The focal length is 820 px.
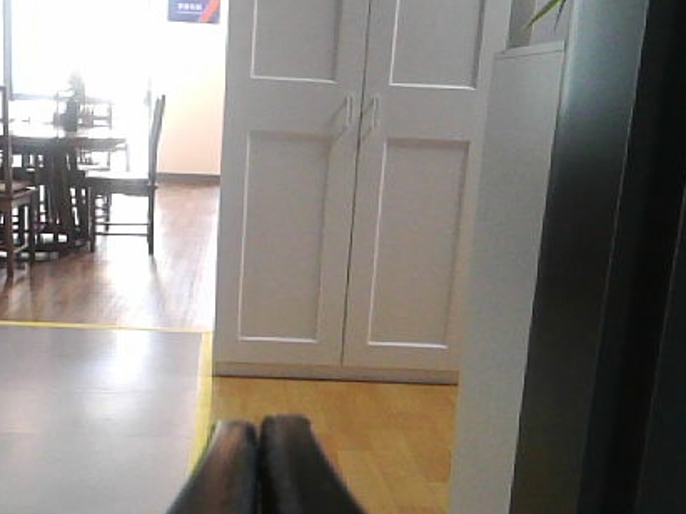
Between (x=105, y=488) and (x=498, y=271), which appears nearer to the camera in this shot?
(x=498, y=271)

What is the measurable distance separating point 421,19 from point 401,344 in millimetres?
1022

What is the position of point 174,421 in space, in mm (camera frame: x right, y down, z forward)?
(-493, 485, 2338)

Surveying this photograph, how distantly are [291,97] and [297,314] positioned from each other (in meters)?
0.693

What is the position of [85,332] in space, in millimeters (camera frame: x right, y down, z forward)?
(-1004, 300, 3093)

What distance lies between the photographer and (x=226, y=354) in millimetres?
2629

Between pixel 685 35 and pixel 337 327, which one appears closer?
pixel 685 35

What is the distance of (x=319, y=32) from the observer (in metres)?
2.477

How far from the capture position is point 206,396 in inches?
99.29

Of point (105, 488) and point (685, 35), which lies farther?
point (105, 488)

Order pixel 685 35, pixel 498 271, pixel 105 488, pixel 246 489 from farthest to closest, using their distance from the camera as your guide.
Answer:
pixel 105 488 > pixel 498 271 > pixel 685 35 > pixel 246 489

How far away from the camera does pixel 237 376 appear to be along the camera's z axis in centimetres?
266.8

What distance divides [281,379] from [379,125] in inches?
34.73

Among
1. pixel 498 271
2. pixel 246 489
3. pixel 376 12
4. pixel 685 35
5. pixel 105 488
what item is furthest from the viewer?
pixel 376 12

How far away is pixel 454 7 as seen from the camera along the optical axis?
2522 millimetres

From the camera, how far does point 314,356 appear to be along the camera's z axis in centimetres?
266.0

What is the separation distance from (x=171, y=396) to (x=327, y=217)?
0.753 m

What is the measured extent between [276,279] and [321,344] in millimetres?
261

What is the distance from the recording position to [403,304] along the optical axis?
105.26 inches

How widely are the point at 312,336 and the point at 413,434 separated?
50.6 cm

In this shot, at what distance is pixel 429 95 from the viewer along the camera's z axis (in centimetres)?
255.5

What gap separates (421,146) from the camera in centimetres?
258.3

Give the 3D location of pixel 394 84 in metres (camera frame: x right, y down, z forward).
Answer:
(0.155, -0.528, 2.536)
